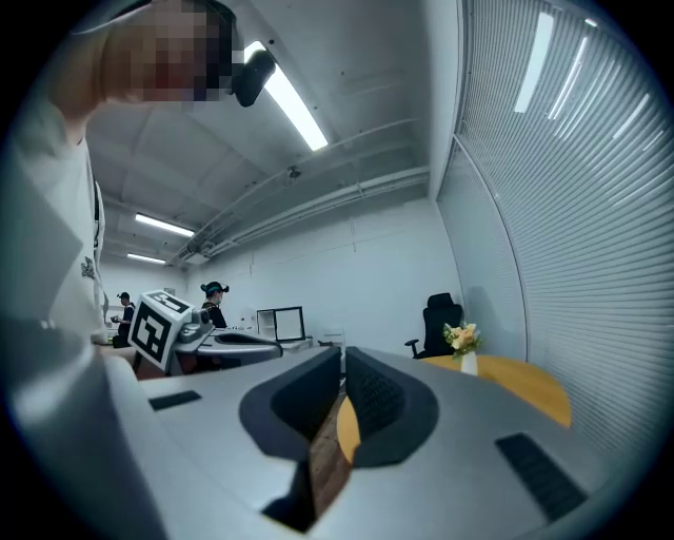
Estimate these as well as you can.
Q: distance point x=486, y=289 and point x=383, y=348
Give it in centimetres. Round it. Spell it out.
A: one hundred sixty centimetres
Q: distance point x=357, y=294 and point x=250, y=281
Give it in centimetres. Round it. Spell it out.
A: two hundred fifty centimetres
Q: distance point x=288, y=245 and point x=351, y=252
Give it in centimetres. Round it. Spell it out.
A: one hundred thirty-five centimetres
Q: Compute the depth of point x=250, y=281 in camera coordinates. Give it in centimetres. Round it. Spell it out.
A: three hundred thirty-four centimetres
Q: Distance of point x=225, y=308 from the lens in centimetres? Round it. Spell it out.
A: three hundred fifty-two centimetres
